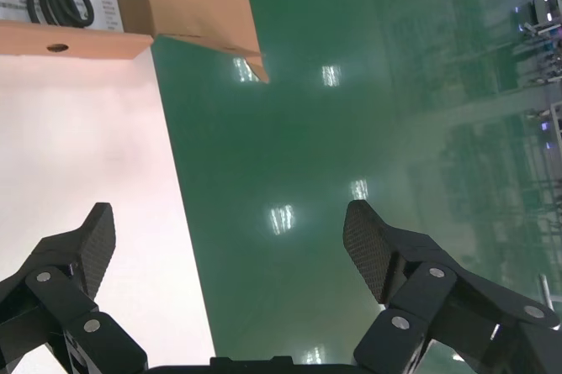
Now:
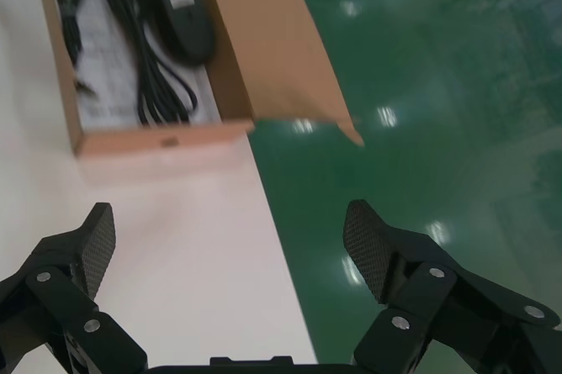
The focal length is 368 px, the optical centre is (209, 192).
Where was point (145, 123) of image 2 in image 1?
[35, 20]
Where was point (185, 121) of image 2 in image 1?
[80, 28]
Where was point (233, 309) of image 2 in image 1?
[116, 228]
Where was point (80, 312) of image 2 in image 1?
on the gripper
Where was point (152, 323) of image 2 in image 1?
[24, 232]
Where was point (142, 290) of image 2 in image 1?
[15, 199]
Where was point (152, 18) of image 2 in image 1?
out of view
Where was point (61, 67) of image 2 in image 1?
out of view
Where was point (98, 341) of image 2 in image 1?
on the gripper
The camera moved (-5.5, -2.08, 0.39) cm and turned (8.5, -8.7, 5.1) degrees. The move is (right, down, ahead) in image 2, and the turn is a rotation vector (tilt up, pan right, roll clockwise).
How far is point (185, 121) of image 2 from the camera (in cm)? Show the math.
Match in image 1: (80, 28)
Lens distortion: small
Without the rotation = (80, 28) rotated by (-8.5, 8.7, -5.1) degrees = (134, 103)
Parallax in x = 134 - 185 = -51 px
Pixels from centre = 134 - 209 = -75 px
Depth = (focal length * move right - pixels from centre * move ahead) / parallax = (368 * (-5.5) - (-75) * 0.39) / (-51) = (-2024 - (-29.25)) / (-51) = -1994.75 / (-51) = 39.1 cm
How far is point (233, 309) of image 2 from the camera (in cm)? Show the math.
Match in image 1: (116, 228)
Lens distortion: small
Without the rotation = (116, 228) rotated by (-8.5, 8.7, -5.1) degrees = (178, 288)
Parallax in x = 178 - 233 = -55 px
Pixels from centre = 178 - 209 = -31 px
Depth = (focal length * move right - pixels from centre * move ahead) / parallax = (368 * (-5.5) - (-31) * 0.39) / (-55) = (-2024 - (-12.09)) / (-55) = -2011.91 / (-55) = 36.6 cm
